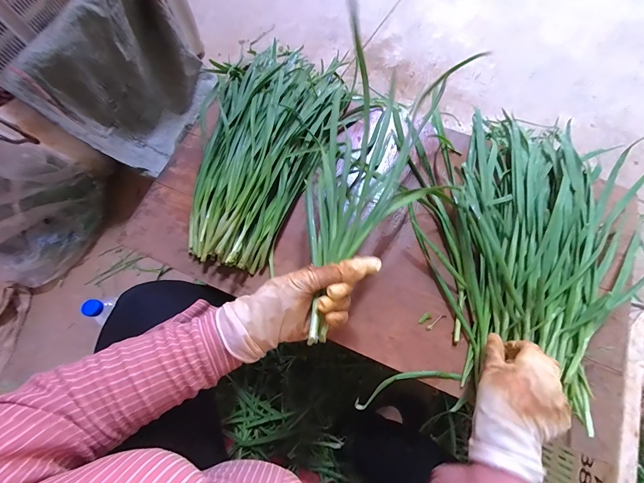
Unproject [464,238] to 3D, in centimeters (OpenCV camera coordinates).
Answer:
(22.2, -0.5, 46.1)

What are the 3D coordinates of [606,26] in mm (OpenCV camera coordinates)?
(1052, -796, 1064)

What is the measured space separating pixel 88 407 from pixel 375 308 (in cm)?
33.8

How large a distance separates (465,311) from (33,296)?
3.407 ft

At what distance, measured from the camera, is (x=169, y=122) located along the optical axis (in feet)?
3.209

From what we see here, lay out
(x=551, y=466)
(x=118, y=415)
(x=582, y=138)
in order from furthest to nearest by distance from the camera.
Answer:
1. (x=582, y=138)
2. (x=551, y=466)
3. (x=118, y=415)

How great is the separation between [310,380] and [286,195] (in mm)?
449

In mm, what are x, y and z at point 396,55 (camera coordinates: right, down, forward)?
(274, -678, 1079)

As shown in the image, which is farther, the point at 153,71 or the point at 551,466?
the point at 153,71

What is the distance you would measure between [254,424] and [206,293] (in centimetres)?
34.2

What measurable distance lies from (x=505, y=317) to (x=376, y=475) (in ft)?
1.638

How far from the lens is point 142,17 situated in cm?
76.1

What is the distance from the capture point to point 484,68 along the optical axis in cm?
103.0

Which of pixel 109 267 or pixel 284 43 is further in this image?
pixel 284 43

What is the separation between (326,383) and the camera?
0.691 m

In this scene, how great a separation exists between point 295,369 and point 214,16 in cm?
137.6

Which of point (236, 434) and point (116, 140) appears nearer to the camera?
point (236, 434)

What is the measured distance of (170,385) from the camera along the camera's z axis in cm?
29.0

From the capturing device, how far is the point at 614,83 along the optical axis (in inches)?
38.87

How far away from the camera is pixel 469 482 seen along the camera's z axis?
0.288 metres

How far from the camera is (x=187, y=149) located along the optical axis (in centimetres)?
56.1

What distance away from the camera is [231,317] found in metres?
0.314

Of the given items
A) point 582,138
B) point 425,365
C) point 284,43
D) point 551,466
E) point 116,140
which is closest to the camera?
point 425,365
